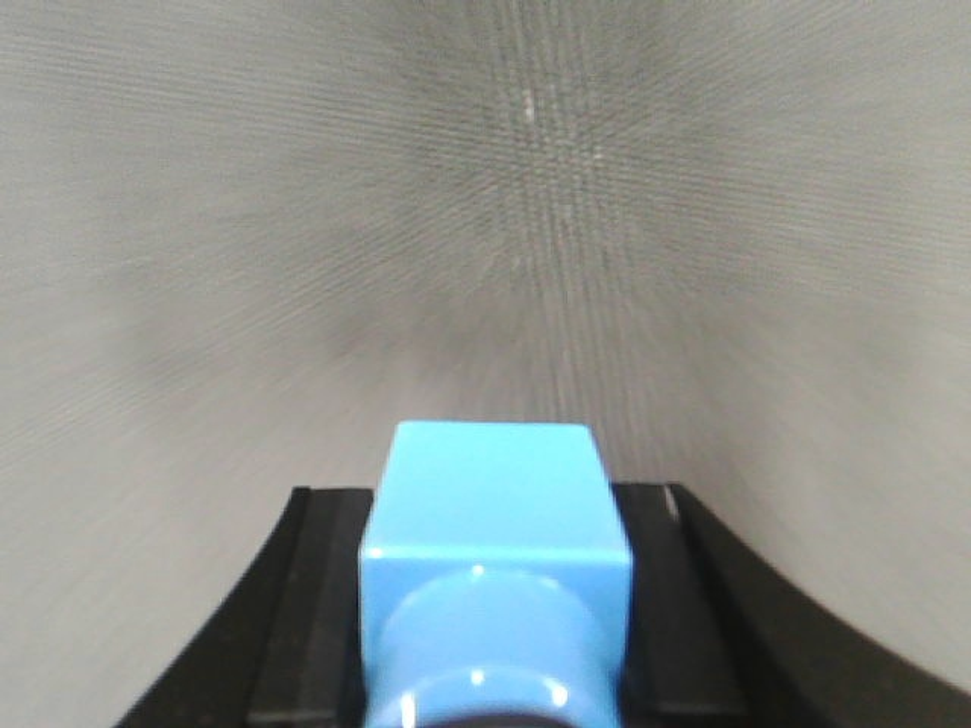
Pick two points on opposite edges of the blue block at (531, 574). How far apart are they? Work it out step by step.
Actual size ≈ 2.9 cm
Edges: (361, 574), (630, 574)
Apparent size = 630 - 361 = 269 px
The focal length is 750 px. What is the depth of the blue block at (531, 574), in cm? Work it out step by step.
Distance from the camera = focal length × actual size / apparent size = 750 × 2.9 / 269 = 8.1 cm
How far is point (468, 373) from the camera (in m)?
0.158
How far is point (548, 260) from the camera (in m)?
0.160
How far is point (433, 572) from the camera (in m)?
0.081
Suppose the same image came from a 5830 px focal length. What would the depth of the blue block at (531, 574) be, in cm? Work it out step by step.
Distance from the camera = focal length × actual size / apparent size = 5830 × 2.9 / 269 = 62.9 cm
